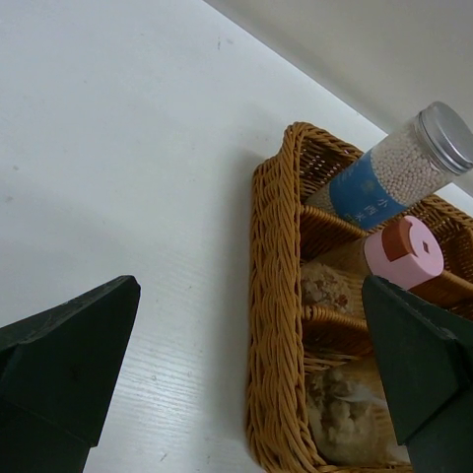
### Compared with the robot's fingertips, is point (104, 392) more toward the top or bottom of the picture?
Bottom

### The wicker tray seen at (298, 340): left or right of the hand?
Right

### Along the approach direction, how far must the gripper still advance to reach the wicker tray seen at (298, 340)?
2.3 cm

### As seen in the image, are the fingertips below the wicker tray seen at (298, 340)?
No

